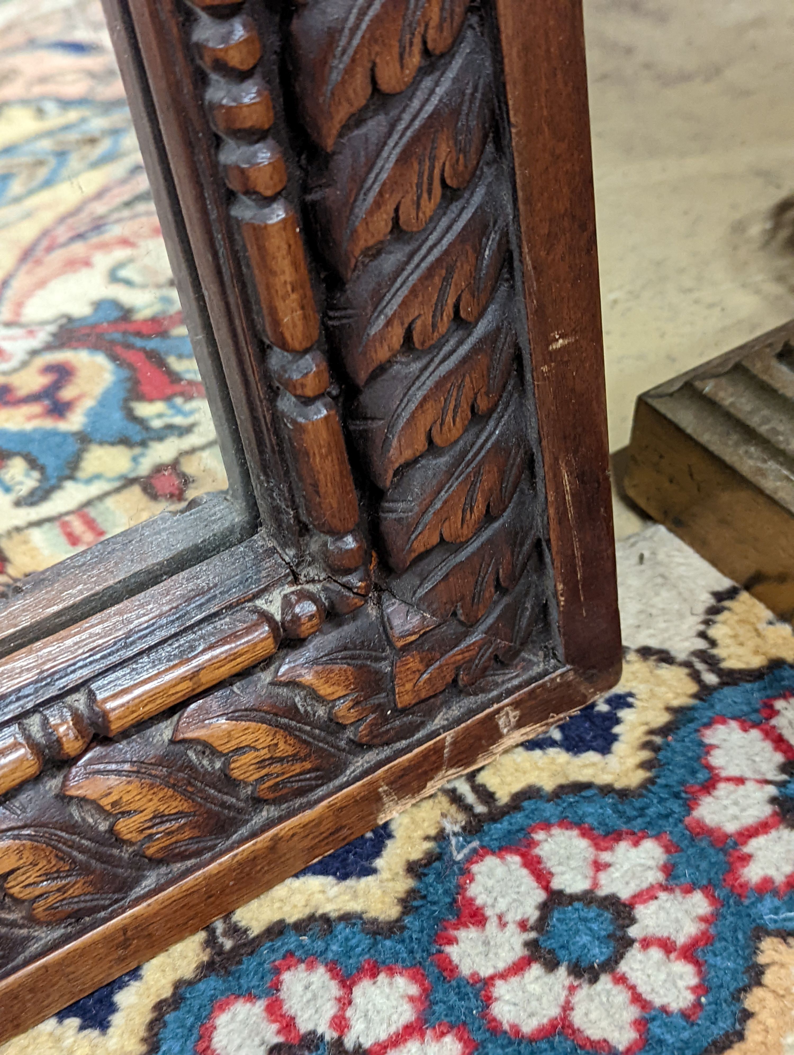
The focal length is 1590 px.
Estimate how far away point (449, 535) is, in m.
0.330
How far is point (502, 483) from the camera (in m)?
0.333
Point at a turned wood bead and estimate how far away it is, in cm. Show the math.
Pixel: (320, 463)
Endpoints: (288, 393), (339, 533)
Apparent span = sqrt((339 - 288)^2 + (533 - 393)^2) = 149 px
Actual span: about 2.9 cm
Distance = focal length * actual span / apparent span = 1590 * 2.9 / 149 = 30.9 cm
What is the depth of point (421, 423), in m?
0.313
